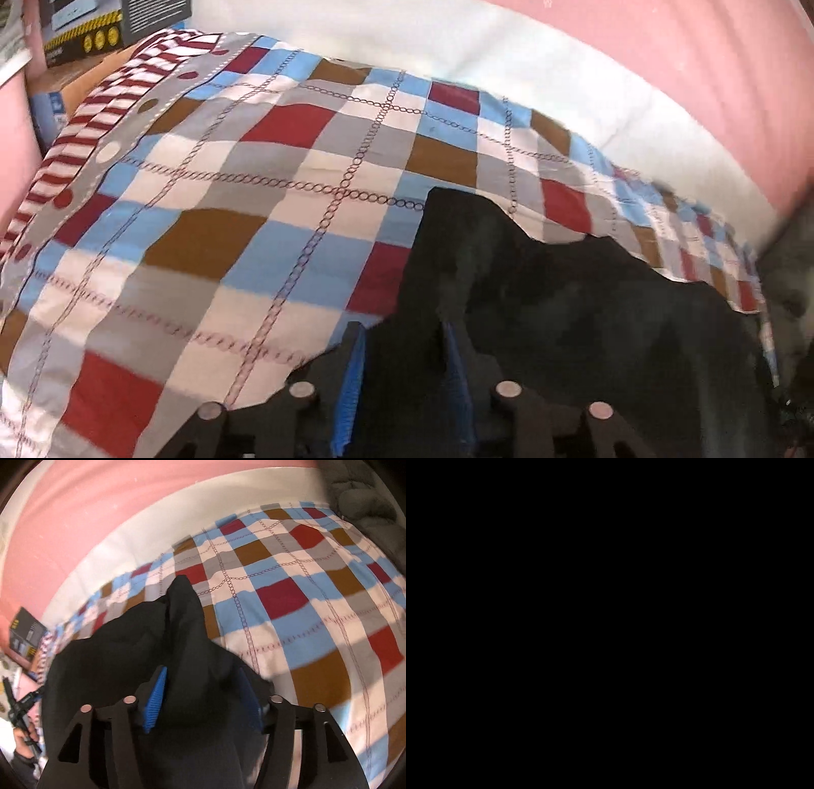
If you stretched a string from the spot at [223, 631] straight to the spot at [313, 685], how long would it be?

150 mm

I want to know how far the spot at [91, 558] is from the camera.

The camera is 410 mm from the spot at [91, 558].

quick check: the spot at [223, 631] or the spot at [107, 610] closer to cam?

That would be the spot at [223, 631].

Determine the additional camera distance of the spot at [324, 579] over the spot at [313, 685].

65 mm.

